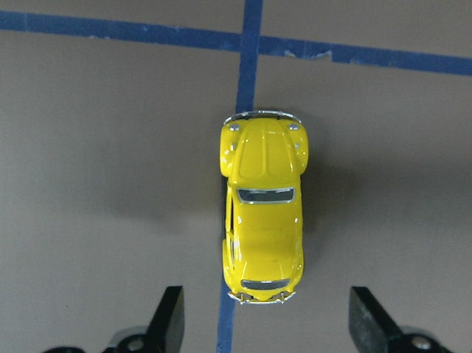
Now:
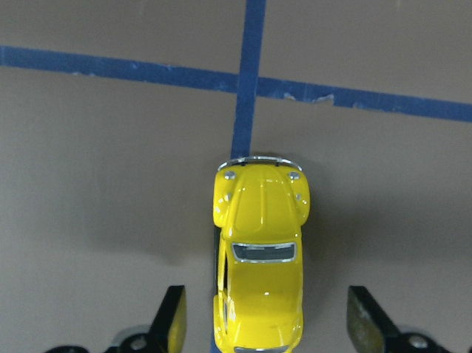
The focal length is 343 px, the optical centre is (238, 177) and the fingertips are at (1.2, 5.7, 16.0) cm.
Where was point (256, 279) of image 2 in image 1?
[259, 219]
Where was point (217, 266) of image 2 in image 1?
[225, 214]
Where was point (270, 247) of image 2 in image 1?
[271, 191]
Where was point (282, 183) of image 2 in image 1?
[283, 134]
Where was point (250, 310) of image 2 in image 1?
[254, 246]
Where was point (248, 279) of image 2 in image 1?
[251, 219]
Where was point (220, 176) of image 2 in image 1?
[226, 128]
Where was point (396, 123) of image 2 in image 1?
[391, 78]
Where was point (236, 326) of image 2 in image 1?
[242, 265]
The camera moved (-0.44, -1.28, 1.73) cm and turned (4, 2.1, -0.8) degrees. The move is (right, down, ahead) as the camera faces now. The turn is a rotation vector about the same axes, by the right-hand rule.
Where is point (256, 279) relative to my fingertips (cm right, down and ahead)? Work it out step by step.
Same point in image 1: (259, 219)
Lens distortion: small
Without the rotation = (259, 219) rotated by (-4, -2.1, 0.8) degrees = (246, 244)
Disparity in y = 244 - 279 = -35 px
Pixels from centre = 244 - 177 = 67 px
Depth = (focal length * move down - pixels from centre * move ahead) / disparity = (343 * (-1.28) - 67 * 1.73) / (-35) = (-439.04 - 115.91) / (-35) = -554.95 / (-35) = 15.9 cm
Right of the camera = (x - centre x) * depth / focal length = (256 - 238) * 15.9 / 343 = 0.8 cm
Down from the camera = (y - centre y) * depth / focal length = (279 - 177) * 15.9 / 343 = 4.7 cm
From the fingertips = (right, down, depth) - fingertips = (0.8, 4.7, 15.9) - (1.2, 5.7, 16.0) = (-0.4, -1.0, -0.1) cm
Would the fingertips close on that exact spot? maybe
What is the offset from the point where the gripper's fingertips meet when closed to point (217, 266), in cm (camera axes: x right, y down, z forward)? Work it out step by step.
Same point in image 1: (225, 214)
Lens distortion: small
Without the rotation = (225, 214) rotated by (-4, -2.1, 0.8) degrees = (211, 238)
Disparity in y = 238 - 266 = -28 px
Pixels from centre = 238 - 177 = 61 px
Depth = (focal length * move down - pixels from centre * move ahead) / disparity = (343 * (-1.28) - 61 * 1.73) / (-28) = (-439.04 - 105.53) / (-28) = -544.57 / (-28) = 19.4 cm
Right of the camera = (x - centre x) * depth / focal length = (217 - 238) * 19.4 / 343 = -1.2 cm
Down from the camera = (y - centre y) * depth / focal length = (266 - 177) * 19.4 / 343 = 5.0 cm
From the fingertips = (right, down, depth) - fingertips = (-1.2, 5.0, 19.4) - (1.2, 5.7, 16.0) = (-2.4, -0.7, 3.4) cm
Would the fingertips close on that exact spot? no
